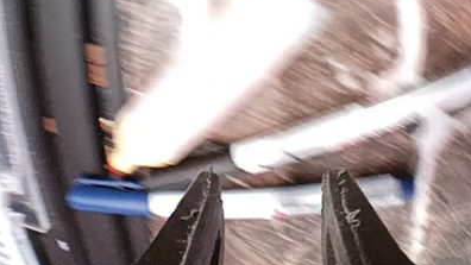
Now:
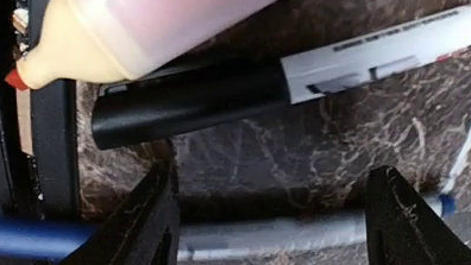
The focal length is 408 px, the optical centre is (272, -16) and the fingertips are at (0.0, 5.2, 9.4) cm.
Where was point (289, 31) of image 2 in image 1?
[245, 129]
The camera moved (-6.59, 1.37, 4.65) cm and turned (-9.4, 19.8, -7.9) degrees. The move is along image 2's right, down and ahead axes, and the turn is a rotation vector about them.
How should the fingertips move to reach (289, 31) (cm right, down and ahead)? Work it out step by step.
Match in image 1: (245, 129)
Lens distortion: small
With the camera's turn undone = (245, 129) rotated by (9.4, -19.8, 7.9) degrees = (82, 51)
Disparity in x = 82 - 289 = -207 px
Pixels from centre = 82 - 272 = -190 px
Depth = (focal length · move right - pixels from centre · move ahead) / disparity = (408 · (-6.59) - (-190) · 4.65) / (-207) = (-2688.72 - (-883.5)) / (-207) = -1805.22 / (-207) = 8.7 cm
Right of the camera = (x - centre x) · depth / focal length = (289 - 272) · 8.7 / 408 = 0.4 cm
Down from the camera = (y - centre y) · depth / focal length = (31 - (-16)) · 8.7 / 408 = 1.0 cm
Offset = (right, down, depth) - fingertips = (0.4, 1.0, 8.7) - (0.0, 5.2, 9.4) = (0.4, -4.2, -0.7) cm
If I closed now, would that point be between the fingertips? no
